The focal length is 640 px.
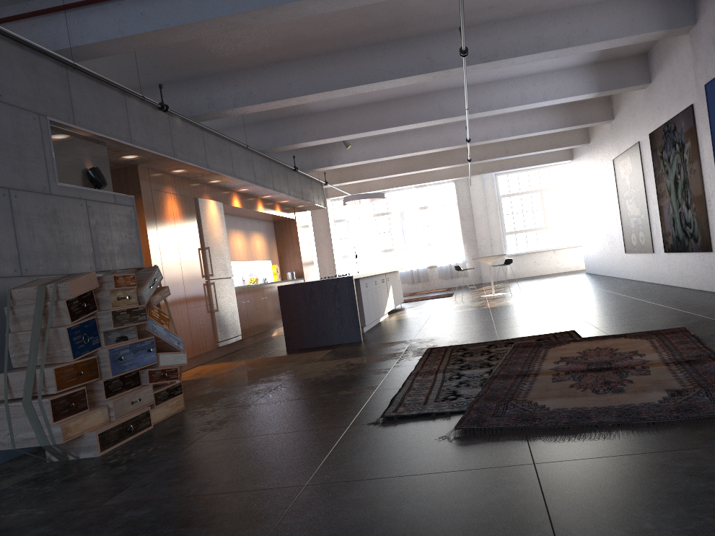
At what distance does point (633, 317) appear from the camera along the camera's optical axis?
7.48 m

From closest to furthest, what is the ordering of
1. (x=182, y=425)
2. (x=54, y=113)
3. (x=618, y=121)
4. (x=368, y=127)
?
(x=182, y=425) → (x=54, y=113) → (x=368, y=127) → (x=618, y=121)

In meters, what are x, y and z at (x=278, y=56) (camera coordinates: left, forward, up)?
(1.05, 8.56, 2.79)

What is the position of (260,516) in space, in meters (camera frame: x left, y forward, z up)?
(0.42, 2.79, -1.08)

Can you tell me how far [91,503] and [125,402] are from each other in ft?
5.23

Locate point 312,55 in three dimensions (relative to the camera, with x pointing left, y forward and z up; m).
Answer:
(0.60, 8.66, 2.85)

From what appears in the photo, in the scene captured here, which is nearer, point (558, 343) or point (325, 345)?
point (558, 343)

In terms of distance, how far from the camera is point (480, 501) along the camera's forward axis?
2.57 m

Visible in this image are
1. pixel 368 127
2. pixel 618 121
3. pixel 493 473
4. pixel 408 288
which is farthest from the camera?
pixel 408 288

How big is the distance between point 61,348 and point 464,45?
4929mm

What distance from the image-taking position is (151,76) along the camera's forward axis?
28.5ft

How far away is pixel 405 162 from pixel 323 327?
888 centimetres

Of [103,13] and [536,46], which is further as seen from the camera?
[536,46]

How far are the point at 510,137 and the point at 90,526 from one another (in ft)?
41.2

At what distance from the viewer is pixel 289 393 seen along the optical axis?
19.0 ft

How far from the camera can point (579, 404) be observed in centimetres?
374

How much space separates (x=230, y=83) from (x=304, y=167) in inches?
230

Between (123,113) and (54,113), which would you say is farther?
(123,113)

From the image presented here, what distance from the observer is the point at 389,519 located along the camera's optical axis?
8.31 feet

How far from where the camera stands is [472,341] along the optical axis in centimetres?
745

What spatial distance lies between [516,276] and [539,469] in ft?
65.9

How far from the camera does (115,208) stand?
660 cm

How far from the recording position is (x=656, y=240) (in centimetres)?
1153
